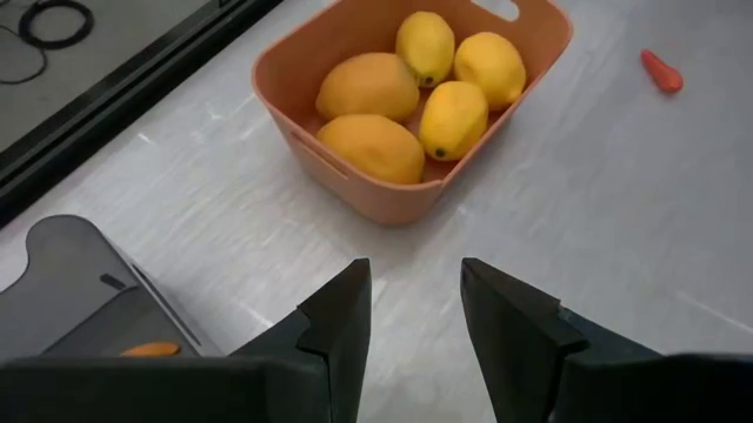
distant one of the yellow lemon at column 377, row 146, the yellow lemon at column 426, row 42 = The yellow lemon at column 426, row 42.
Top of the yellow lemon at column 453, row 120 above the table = 5.0 cm.
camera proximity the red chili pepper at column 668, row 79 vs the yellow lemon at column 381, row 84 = The yellow lemon.
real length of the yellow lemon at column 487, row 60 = 6.3 cm.
